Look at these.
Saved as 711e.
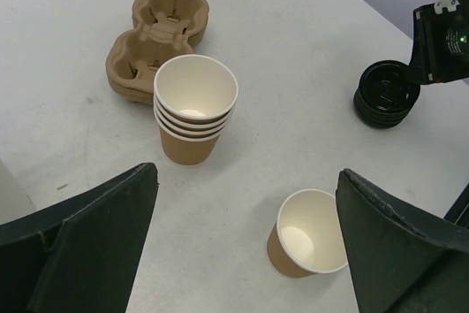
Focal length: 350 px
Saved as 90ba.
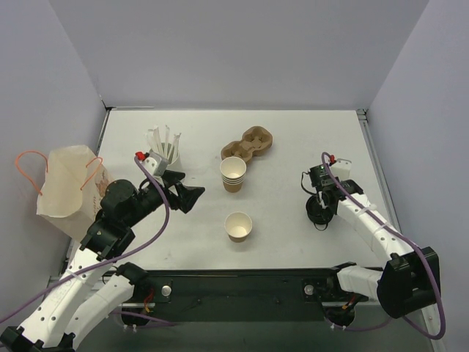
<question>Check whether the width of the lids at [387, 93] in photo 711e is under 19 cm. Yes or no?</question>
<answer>yes</answer>
